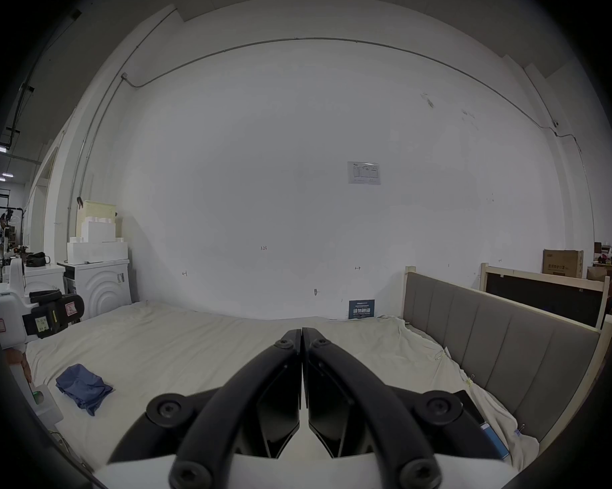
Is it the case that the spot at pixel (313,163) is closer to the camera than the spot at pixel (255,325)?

No

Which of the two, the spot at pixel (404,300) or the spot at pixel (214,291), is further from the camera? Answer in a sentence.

The more distant is the spot at pixel (214,291).

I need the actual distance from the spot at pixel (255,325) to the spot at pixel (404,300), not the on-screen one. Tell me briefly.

Around 0.94 meters.

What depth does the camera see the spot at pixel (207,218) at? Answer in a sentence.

It's roughly 1.24 meters from the lens.

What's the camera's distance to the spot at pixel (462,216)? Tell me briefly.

1.16 meters from the camera.

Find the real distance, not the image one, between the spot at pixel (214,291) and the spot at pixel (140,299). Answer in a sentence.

The distance is about 0.88 meters.

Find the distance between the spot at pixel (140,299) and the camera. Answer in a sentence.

It's roughly 1.26 meters from the lens.

